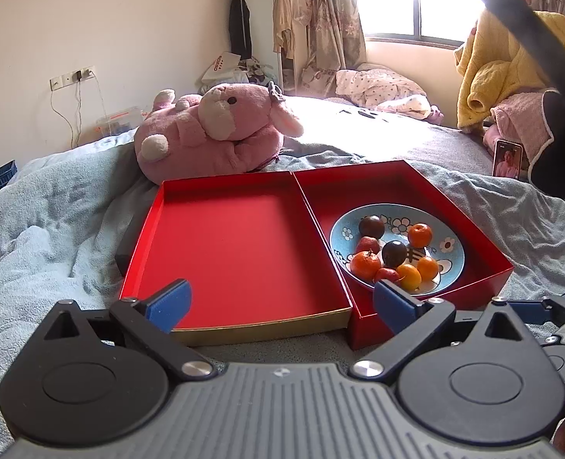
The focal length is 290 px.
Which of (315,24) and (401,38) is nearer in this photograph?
(401,38)

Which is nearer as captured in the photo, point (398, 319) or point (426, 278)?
point (398, 319)

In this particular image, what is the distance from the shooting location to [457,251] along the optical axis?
370 mm

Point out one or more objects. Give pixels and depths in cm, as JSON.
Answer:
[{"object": "open red box", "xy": [474, 235], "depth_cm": 36.1}, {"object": "pink plush animal", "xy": [214, 133], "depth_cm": 59.7}, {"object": "phone", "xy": [508, 162], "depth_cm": 54.0}, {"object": "blue flowered plate", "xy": [449, 261], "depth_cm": 37.3}]

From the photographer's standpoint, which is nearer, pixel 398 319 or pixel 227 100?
pixel 398 319

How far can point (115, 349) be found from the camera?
2.47 inches

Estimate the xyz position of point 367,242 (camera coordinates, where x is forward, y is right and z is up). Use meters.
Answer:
(0.393, 0.118, -0.019)

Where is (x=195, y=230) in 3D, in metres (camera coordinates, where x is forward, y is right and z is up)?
(0.425, -0.131, -0.003)

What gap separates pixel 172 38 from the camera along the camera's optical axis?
1.83 m

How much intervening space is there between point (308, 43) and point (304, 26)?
160 millimetres

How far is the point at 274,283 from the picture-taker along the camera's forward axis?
346mm

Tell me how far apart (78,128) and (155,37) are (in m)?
0.92

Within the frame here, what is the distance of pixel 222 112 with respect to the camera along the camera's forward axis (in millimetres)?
576

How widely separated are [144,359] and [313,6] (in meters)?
2.67

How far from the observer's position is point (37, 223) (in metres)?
0.42

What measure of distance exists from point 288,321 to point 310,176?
0.33 m

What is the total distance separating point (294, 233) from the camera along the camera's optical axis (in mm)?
420

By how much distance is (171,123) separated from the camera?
594 mm
